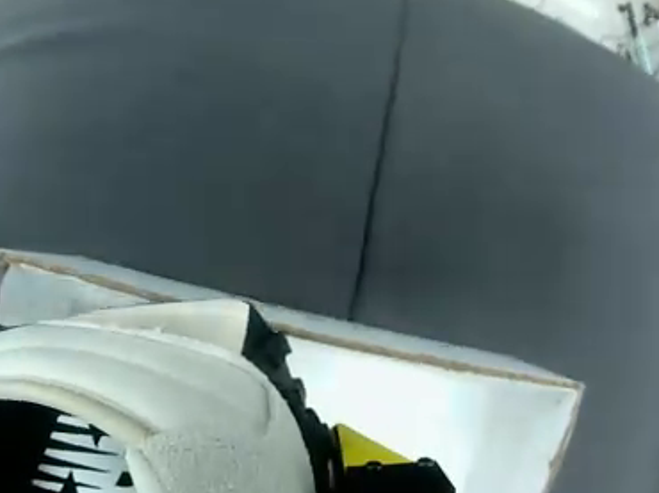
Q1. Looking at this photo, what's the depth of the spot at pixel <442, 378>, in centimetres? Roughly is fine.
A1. I'd estimate 18 centimetres.

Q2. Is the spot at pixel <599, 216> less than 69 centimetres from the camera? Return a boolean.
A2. True

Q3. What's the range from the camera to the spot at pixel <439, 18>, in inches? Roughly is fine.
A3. I'd estimate 12 inches.

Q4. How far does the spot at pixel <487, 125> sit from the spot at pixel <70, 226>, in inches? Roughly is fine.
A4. Somewhere around 15 inches.

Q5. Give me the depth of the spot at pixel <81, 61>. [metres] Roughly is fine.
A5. Close to 0.29 metres.

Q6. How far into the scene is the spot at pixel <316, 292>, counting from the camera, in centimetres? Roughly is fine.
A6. I'd estimate 28 centimetres.

